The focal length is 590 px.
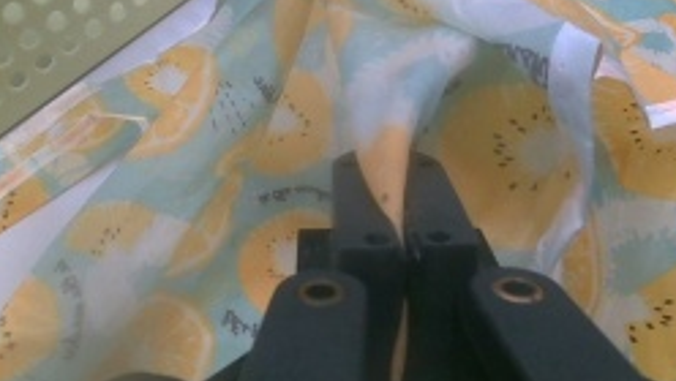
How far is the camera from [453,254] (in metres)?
0.08

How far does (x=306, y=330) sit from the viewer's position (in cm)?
6.4

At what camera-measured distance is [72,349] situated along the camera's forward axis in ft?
0.64

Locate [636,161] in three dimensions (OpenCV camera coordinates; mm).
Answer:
(78, -8, 154)

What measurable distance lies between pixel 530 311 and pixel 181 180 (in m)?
0.15

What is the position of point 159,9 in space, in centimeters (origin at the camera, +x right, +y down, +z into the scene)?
(-9.6, -9.8, 31.3)

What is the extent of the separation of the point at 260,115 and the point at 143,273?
0.07 meters

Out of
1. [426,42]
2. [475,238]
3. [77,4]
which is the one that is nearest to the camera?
[475,238]

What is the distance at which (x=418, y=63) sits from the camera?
0.11 metres

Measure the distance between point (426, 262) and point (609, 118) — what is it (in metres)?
0.10

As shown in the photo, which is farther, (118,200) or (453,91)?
(118,200)

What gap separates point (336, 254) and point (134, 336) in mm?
143

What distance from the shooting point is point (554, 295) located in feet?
0.23

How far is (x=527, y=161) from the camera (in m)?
0.13

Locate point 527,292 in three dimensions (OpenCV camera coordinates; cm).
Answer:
(2.3, 1.2, 7.3)

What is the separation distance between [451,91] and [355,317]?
73mm

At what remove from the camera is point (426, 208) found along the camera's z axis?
0.288 ft

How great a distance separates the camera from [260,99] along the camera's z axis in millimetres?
188

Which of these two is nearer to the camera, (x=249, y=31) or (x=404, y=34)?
(x=404, y=34)

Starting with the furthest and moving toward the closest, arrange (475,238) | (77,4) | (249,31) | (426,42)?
(77,4)
(249,31)
(426,42)
(475,238)

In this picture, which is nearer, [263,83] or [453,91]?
[453,91]

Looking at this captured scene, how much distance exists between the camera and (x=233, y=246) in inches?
7.93

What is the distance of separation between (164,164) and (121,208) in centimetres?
2.1
